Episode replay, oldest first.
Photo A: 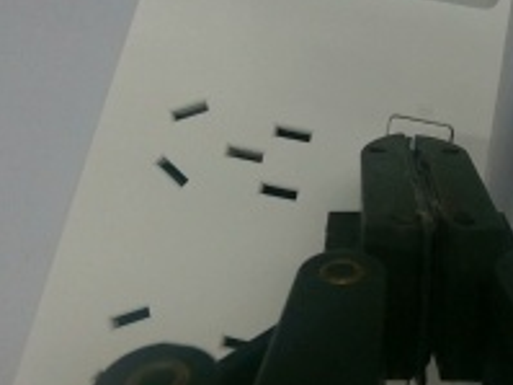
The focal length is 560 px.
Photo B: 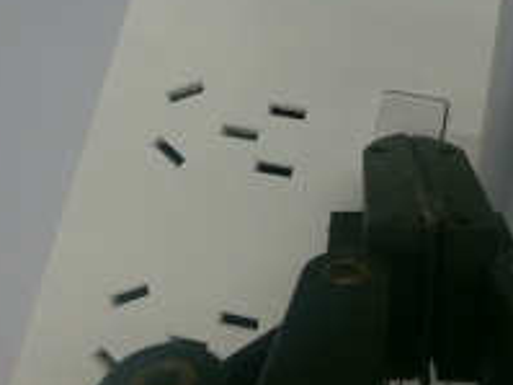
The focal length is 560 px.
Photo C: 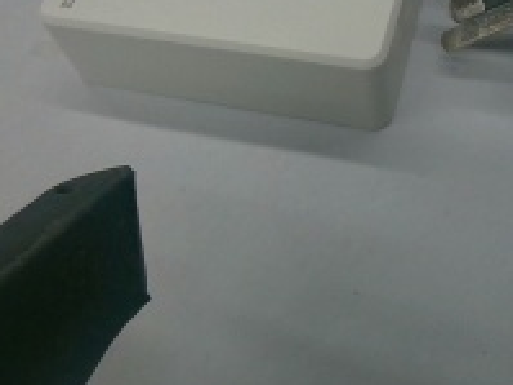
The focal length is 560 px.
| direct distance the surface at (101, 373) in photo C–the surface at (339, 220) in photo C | 6 centimetres |
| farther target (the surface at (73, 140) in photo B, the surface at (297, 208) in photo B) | The surface at (73, 140) in photo B |
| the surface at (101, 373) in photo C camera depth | 12 centimetres |
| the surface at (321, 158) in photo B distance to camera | 12 centimetres |
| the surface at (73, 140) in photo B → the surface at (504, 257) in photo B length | 12 centimetres |
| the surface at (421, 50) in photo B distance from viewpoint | 11 centimetres |
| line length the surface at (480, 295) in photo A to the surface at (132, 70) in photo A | 9 centimetres |
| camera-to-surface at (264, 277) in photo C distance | 12 centimetres |
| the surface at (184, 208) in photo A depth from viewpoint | 12 centimetres |
